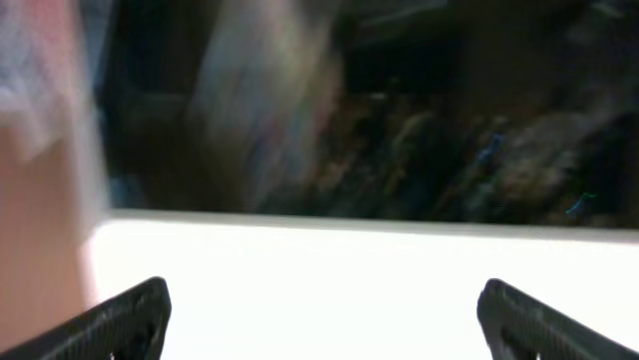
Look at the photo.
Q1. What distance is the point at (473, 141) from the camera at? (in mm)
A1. 559mm

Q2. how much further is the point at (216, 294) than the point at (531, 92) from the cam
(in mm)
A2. 82mm

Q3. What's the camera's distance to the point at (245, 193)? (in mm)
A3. 617mm

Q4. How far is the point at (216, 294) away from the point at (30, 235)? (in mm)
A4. 303mm

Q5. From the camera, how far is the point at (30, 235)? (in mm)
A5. 479mm

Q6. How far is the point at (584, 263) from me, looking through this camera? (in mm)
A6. 503mm

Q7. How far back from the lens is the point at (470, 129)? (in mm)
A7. 556mm

